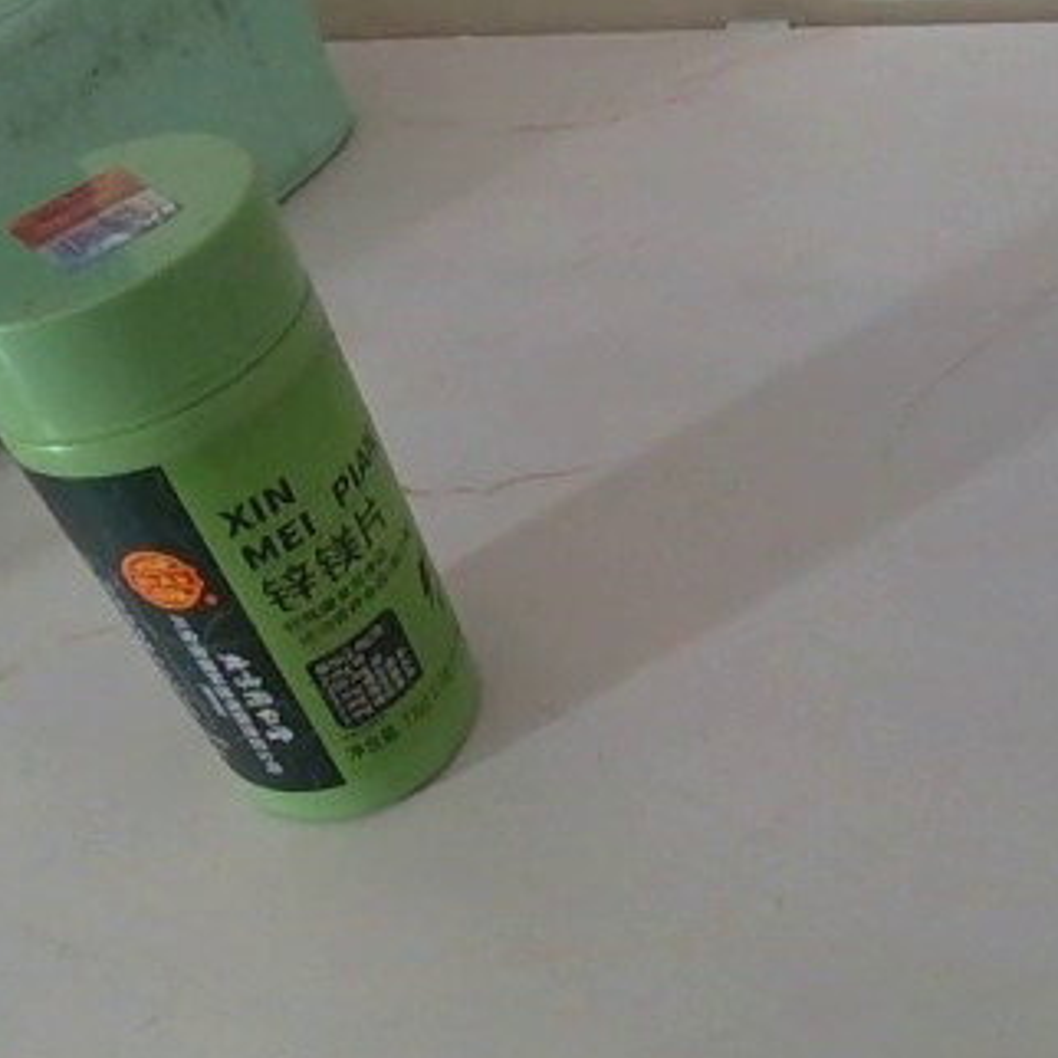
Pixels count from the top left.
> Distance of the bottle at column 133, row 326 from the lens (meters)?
About 0.162 m from the camera.
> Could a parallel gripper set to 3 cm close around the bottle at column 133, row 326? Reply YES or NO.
NO.
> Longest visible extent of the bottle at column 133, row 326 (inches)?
It measures roughly 4.4 in.
